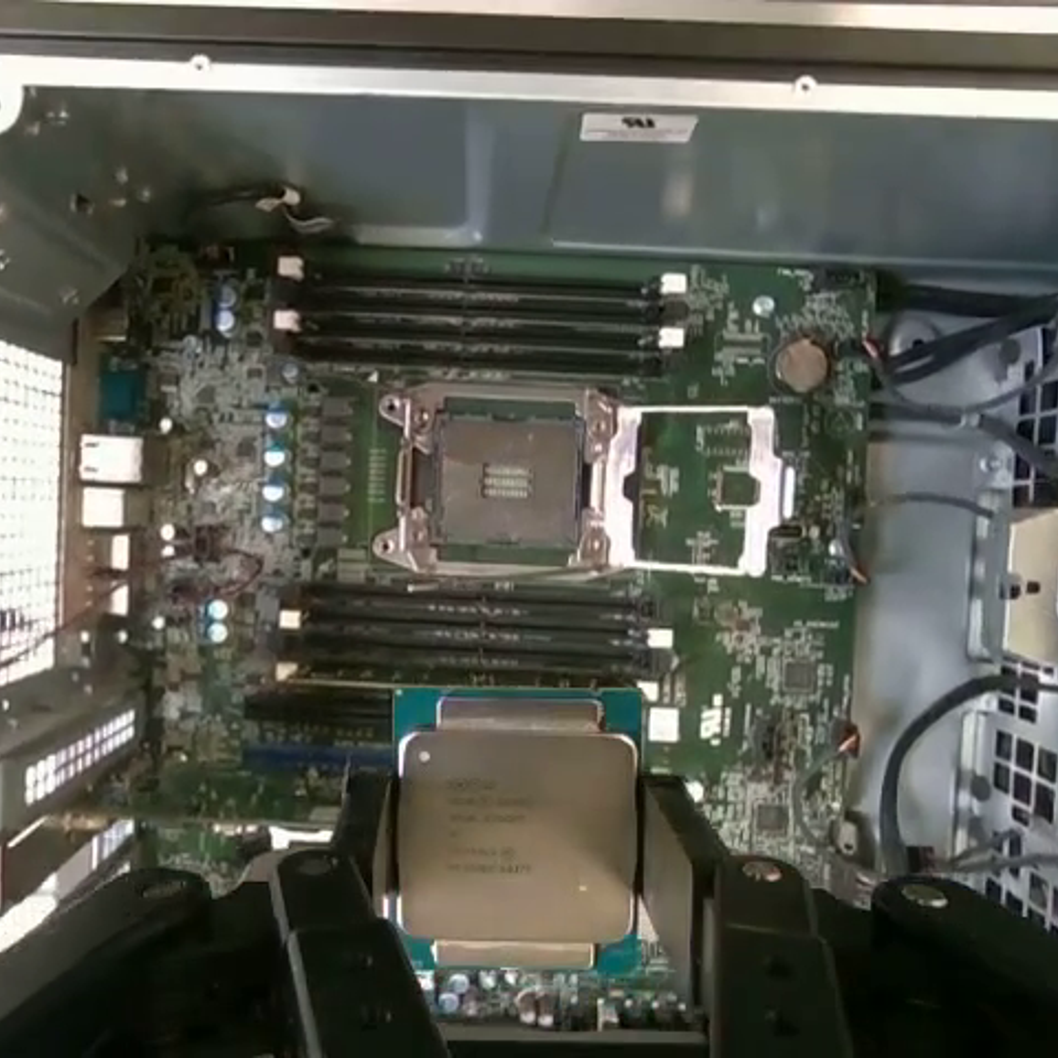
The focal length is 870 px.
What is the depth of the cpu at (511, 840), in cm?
15.7
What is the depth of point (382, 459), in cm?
35.2
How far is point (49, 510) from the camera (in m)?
0.31
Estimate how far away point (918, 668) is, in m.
0.37
